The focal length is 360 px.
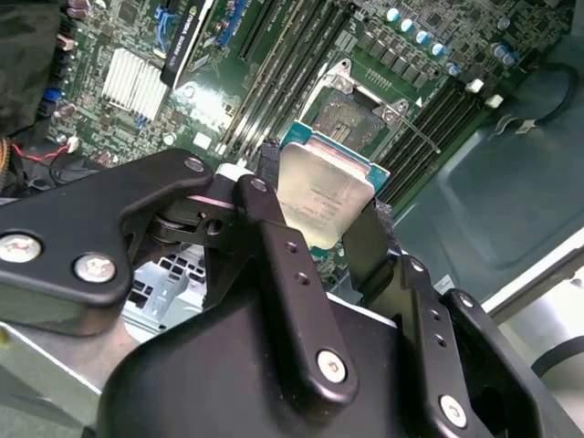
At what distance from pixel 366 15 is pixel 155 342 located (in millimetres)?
263

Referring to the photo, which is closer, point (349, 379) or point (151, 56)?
point (349, 379)

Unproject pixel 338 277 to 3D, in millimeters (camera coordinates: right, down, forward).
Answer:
(50, 64, 380)

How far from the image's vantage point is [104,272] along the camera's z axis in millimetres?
62

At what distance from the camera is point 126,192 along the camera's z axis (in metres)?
0.081

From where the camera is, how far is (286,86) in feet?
0.919

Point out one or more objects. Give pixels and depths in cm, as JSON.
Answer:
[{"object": "socket", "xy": [351, 116], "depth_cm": 29.0}, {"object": "cpu", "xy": [324, 196], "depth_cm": 14.8}]

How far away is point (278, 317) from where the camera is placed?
6.9 cm

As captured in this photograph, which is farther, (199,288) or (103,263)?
(199,288)

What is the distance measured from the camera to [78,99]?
0.299 metres

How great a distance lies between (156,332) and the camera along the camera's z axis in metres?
0.328

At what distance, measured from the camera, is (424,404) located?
6.6cm

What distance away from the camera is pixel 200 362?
0.059 m

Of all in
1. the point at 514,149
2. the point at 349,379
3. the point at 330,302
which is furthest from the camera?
the point at 514,149

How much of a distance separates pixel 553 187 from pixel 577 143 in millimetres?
29

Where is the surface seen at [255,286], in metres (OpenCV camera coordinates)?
(-0.008, 0.016, 0.083)

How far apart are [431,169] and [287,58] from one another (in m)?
0.151

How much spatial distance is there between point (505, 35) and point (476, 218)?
0.438 feet
